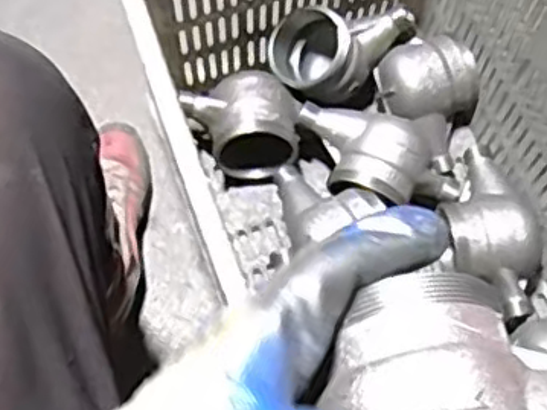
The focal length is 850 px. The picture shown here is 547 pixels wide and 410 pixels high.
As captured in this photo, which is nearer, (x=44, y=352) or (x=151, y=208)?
(x=44, y=352)

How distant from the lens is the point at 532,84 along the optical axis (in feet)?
2.345

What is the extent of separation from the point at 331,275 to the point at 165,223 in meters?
0.569

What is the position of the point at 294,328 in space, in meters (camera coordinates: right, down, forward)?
(0.007, 0.040, 0.280)

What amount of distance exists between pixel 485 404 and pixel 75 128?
247mm

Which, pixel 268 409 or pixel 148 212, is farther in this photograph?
pixel 148 212

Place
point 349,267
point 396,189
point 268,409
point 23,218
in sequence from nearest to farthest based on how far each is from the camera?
point 268,409, point 349,267, point 23,218, point 396,189

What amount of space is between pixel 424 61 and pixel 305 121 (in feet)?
0.408

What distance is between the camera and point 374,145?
774mm

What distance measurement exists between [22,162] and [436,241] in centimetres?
18.9

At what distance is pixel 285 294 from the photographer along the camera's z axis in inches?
11.24

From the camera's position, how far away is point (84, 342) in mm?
400

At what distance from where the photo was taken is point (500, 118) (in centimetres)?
78.7

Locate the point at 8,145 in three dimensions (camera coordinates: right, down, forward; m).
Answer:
(-0.119, -0.027, 0.380)

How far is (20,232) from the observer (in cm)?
37.9

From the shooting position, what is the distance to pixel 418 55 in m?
0.793

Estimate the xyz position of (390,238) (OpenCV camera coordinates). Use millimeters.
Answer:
(42, 12, 305)

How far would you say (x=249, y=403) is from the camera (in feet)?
0.846

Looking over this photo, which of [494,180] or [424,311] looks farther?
[494,180]

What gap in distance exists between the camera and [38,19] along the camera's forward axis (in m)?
0.909

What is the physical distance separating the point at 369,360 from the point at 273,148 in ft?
1.674

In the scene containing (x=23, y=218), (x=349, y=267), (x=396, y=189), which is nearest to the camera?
(x=349, y=267)

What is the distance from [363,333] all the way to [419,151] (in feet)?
1.651
